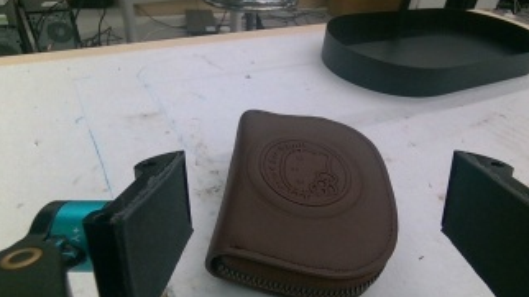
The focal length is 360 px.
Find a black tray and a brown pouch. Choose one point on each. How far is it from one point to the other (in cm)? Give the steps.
Black tray: pixel (423, 51), depth ≈ 44.4 cm
Brown pouch: pixel (304, 240), depth ≈ 15.6 cm
Gap in the image plane ≈ 24.1 cm
Depth gap = 44.4 − 15.6 = 28.8 cm
Total distance = √(gap in the image plane² + depth gap²) = √(24.1² + 28.8²) = 37.6 cm
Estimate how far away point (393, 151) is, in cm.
26.6
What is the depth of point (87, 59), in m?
0.338
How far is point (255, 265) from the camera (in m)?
0.149
